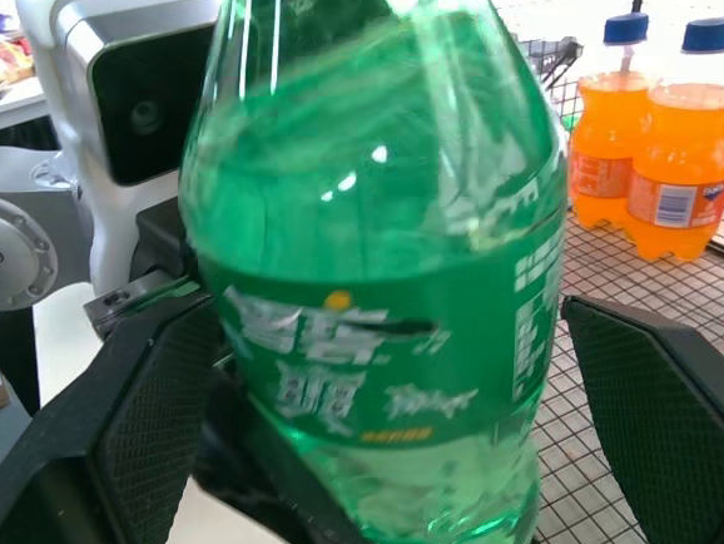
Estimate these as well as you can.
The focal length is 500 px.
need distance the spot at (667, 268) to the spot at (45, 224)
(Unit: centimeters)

39.4 centimeters

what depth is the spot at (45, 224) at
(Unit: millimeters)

185 millimeters

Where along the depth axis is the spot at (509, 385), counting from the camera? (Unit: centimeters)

8.2 centimeters

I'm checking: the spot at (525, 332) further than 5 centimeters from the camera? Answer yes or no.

yes

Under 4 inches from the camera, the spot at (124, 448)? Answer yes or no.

yes

